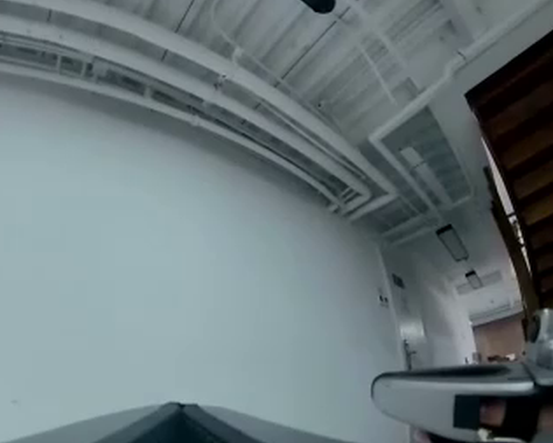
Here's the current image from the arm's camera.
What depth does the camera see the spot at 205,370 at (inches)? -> 35.5
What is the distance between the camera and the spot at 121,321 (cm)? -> 76.0
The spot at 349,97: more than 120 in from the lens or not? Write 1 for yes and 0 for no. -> 0
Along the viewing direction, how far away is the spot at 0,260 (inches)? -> 21.4
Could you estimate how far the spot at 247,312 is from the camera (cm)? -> 120.8
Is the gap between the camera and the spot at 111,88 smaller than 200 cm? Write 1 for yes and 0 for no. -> 1
